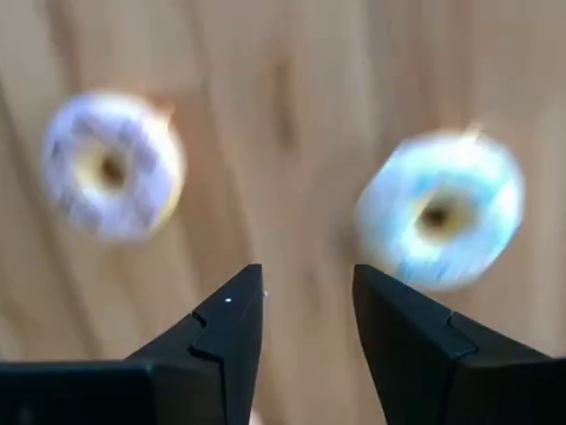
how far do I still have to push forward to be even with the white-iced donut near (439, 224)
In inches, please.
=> 3.7
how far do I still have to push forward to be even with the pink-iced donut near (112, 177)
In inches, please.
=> 4.5
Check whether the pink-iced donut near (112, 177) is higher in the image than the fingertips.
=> yes
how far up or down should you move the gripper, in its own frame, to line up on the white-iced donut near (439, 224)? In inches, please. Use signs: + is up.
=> -0.9
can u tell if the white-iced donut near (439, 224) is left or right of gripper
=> right
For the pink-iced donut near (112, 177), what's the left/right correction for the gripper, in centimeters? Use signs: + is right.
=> -10.6
